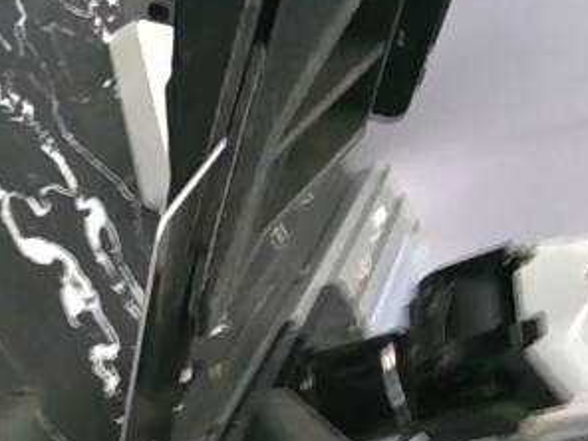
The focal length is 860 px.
Question: Of pixel (x=287, y=306) and pixel (x=207, y=410), which one is farther from the camera?
Answer: Pixel (x=287, y=306), by depth.

Question: Measure how far pixel (x=424, y=28) and pixel (x=287, y=306) are from each other.
Answer: Approximately 36.2 centimeters.

Question: What's the length of the vector from pixel (x=80, y=253) to pixel (x=229, y=211)?
Answer: I get 23.4 centimeters.

Question: Camera distance of pixel (x=118, y=146)?
Answer: Around 44.7 centimeters.

Question: Judge whether pixel (x=229, y=211) lies more than 7 centimeters away from the camera. Answer yes or no.
Answer: Yes

Question: What's the distance from my viewpoint to pixel (x=114, y=344)?
Answer: Roughly 38.8 centimeters.

Question: How far back from the lens is pixel (x=80, y=253)?
Answer: Maybe 38.9 centimeters.

